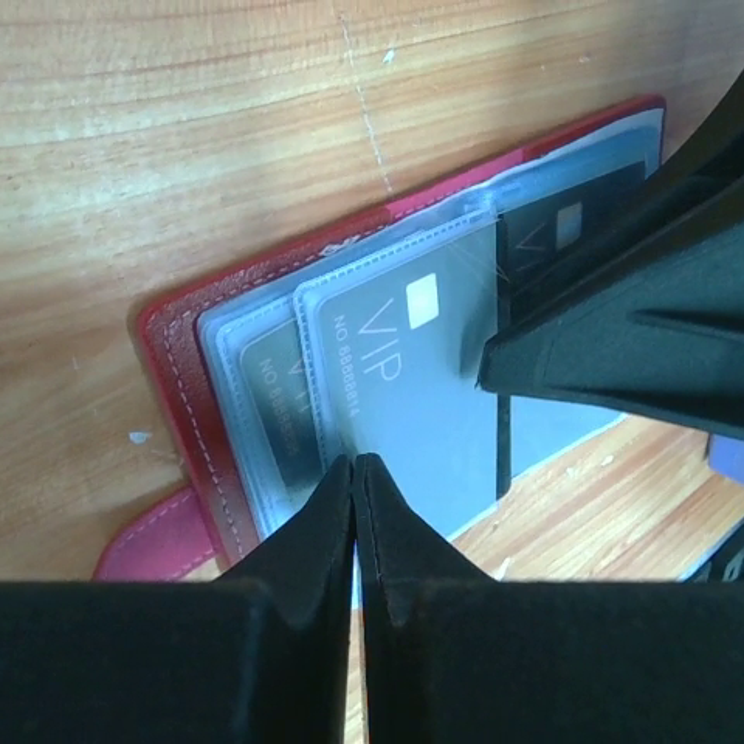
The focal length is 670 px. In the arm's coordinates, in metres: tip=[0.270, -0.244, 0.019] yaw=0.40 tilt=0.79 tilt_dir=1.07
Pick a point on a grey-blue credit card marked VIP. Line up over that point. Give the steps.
Grey-blue credit card marked VIP: pixel (394, 313)
Where the gripper would land: (330, 444)
Gap right in the image ≈ 0.017 m
Gap up in the image ≈ 0.030 m
Image right, in the arm's axes = (cos(yaw), sin(yaw)) = (cos(0.40), sin(0.40)) = (0.921, 0.389)
Image up, in the arm's axes = (-sin(yaw), cos(yaw)) = (-0.389, 0.921)
Move = gap right × image right + gap up × image up = 0.017 × (0.921, 0.389) + 0.030 × (-0.389, 0.921) = (0.004, 0.034) m
New position = tip + move = (0.270, -0.244) + (0.004, 0.034) = (0.274, -0.210) m
Distance to move = √(0.004² + 0.034²) = 0.034 m
Already lined up (within 0.02 m)? 0.034 ≥ 0.02, so no
